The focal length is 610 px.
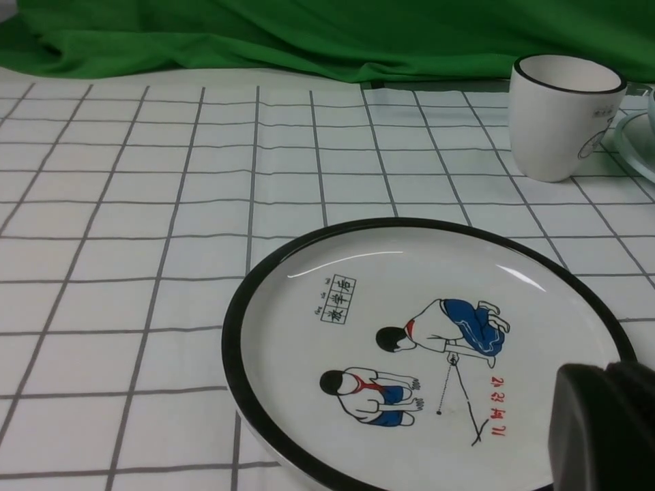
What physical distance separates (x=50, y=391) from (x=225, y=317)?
8.1 cm

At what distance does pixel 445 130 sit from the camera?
520 millimetres

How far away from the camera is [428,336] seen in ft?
1.014

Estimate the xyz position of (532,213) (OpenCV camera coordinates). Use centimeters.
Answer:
(14.2, -2.2, 42.0)

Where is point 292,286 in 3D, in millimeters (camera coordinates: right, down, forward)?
(-19, 22, 332)

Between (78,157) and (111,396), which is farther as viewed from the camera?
(78,157)

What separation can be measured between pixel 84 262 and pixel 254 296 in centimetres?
11.1

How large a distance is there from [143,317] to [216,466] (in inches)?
3.95

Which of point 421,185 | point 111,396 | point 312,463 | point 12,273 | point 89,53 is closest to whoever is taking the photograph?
point 312,463

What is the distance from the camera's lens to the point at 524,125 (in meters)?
0.428

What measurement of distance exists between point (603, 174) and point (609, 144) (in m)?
0.055

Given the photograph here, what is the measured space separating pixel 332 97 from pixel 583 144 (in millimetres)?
234

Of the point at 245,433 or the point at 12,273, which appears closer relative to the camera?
the point at 245,433

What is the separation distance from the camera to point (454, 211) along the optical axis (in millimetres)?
418

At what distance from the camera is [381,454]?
0.830ft

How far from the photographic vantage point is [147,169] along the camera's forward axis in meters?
0.448

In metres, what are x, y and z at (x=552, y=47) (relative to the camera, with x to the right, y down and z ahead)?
(0.220, -0.194, 0.595)

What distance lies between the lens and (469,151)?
1.614ft

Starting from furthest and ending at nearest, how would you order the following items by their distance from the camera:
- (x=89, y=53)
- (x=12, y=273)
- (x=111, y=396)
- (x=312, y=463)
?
1. (x=89, y=53)
2. (x=12, y=273)
3. (x=111, y=396)
4. (x=312, y=463)

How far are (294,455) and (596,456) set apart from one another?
0.550 feet

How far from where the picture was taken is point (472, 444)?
258mm

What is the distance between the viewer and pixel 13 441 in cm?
26.0
